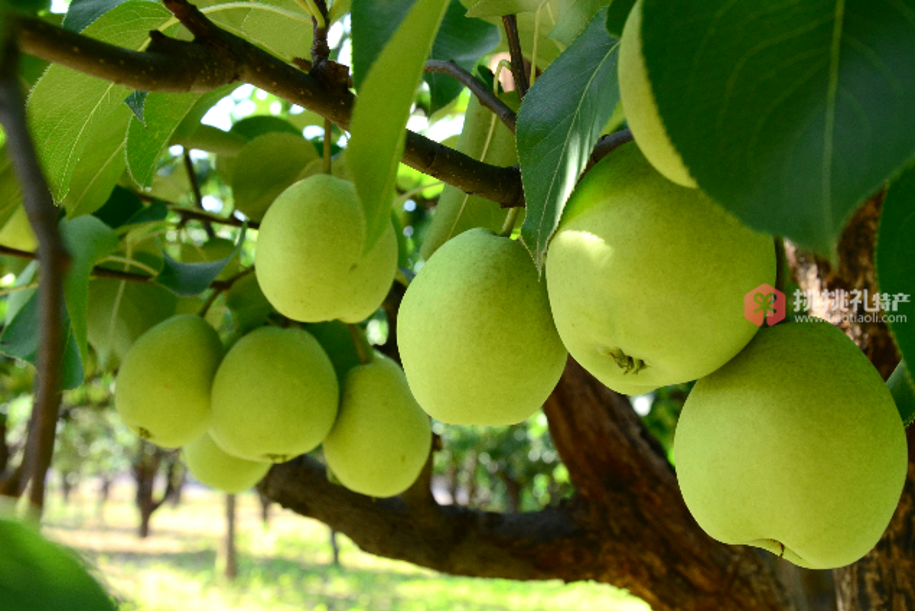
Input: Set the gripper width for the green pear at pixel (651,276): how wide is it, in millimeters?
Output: 76 mm
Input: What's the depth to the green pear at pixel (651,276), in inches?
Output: 14.2 in
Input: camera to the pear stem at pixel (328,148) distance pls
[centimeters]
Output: 58.8 cm
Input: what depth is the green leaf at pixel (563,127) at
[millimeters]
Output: 396 mm
